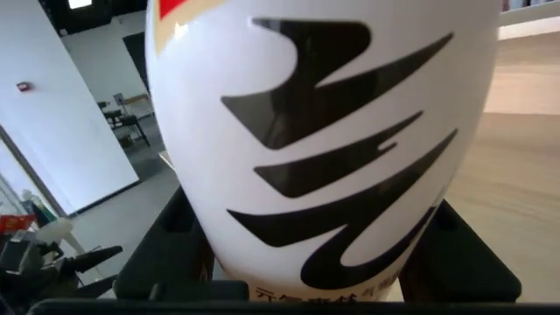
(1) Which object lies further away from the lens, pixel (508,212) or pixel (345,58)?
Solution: pixel (508,212)
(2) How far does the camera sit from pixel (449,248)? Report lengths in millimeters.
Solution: ~75 mm
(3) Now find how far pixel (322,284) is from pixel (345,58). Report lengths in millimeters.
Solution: ~56 mm
